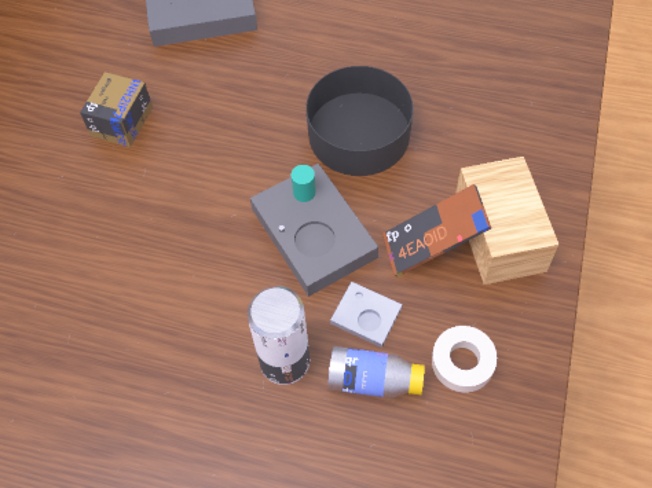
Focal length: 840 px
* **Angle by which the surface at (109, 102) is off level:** 0 degrees
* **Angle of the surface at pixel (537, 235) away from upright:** 90 degrees
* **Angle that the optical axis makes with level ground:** 62 degrees
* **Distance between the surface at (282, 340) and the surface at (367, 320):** 6.4 inches
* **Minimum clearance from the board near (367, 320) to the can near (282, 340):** 1.5 inches
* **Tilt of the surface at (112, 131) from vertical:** 0 degrees
